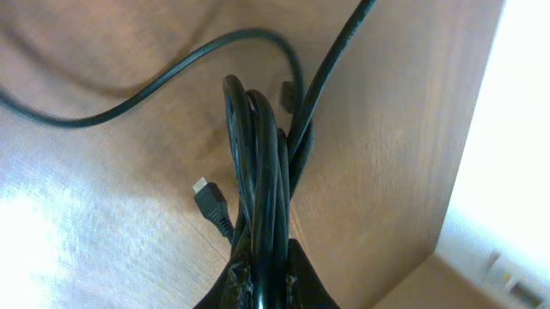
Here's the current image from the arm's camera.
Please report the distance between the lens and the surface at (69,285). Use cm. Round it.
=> approx. 24 centimeters
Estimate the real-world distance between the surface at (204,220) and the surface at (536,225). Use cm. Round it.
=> approx. 63 centimeters
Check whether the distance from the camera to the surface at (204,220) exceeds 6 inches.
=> yes
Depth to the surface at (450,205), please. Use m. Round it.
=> approx. 0.71 meters
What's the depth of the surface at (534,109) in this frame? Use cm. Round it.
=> approx. 42 centimeters
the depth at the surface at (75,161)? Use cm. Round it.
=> approx. 19 centimeters
